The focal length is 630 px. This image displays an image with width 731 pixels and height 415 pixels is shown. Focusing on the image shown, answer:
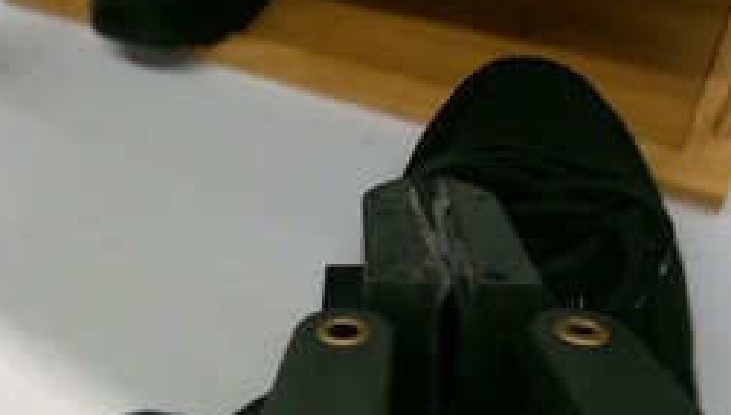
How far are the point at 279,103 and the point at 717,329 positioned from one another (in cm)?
22.2

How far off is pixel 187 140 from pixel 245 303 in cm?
10.8

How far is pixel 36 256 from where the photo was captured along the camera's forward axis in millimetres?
269

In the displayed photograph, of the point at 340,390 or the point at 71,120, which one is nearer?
the point at 340,390

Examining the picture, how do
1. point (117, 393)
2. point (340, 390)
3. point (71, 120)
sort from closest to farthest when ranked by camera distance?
1. point (340, 390)
2. point (117, 393)
3. point (71, 120)

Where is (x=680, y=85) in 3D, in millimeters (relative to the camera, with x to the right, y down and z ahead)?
(151, -59, 300)

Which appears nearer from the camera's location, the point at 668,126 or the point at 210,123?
the point at 668,126

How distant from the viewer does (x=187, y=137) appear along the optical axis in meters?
0.315

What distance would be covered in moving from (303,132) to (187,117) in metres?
0.065

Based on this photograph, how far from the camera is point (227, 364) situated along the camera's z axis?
0.226m

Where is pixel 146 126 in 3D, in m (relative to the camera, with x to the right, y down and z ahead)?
(-0.113, -0.042, 0.326)

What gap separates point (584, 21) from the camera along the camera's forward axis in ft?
1.134

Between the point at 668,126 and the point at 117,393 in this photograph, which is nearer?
the point at 117,393

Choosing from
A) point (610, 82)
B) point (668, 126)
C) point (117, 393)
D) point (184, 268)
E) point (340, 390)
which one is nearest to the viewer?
point (340, 390)

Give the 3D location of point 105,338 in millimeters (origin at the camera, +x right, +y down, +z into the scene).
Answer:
(-98, 49, 239)

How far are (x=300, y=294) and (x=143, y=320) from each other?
0.061m

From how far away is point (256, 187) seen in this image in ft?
0.940

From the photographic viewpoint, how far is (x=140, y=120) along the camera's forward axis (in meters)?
0.328

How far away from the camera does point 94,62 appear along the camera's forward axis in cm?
37.3

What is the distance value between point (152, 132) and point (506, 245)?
0.269 m

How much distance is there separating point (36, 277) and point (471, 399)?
0.769ft

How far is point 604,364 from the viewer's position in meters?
0.067

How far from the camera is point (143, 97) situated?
343 millimetres
